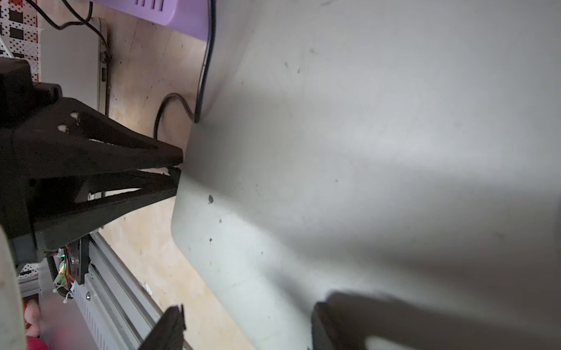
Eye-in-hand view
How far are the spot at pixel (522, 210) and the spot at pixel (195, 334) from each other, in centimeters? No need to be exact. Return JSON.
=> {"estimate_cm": 18}
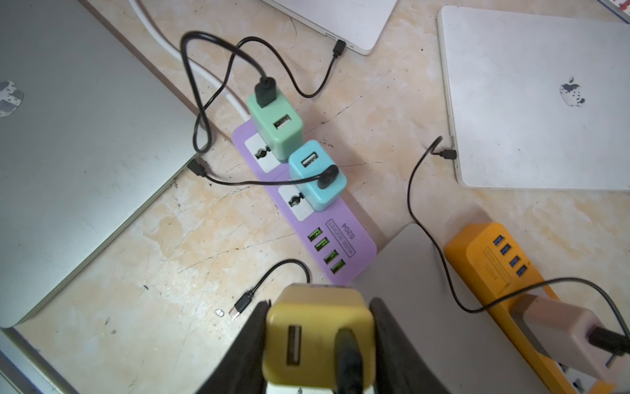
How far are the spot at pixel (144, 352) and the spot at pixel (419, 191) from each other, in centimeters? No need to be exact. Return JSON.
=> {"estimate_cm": 29}
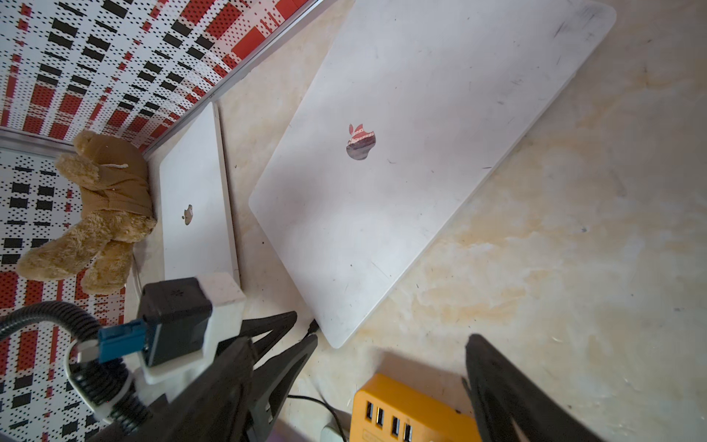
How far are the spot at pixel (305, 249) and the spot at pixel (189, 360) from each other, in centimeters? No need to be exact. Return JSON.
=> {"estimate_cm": 14}
